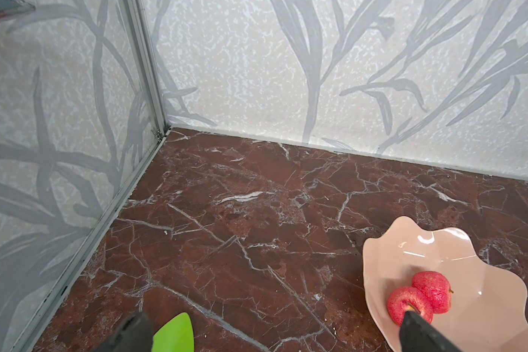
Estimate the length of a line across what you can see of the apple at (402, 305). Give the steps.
True size ≈ 5.6 cm
Edge pixels: (387, 307), (429, 303)
Size in pixels = √((429 − 387)² + (307 − 303)²) = 42 px
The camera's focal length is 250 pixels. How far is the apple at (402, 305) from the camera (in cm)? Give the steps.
Distance = focal length × true size ÷ size in pixels = 250 × 5.6 ÷ 42 = 33.3 cm
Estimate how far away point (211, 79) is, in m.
0.599
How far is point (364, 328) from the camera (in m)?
0.378
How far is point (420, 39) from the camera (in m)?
0.508
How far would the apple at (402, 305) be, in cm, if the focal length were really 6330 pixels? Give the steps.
Distance = focal length × true size ÷ size in pixels = 6330 × 5.6 ÷ 42 = 844.0 cm
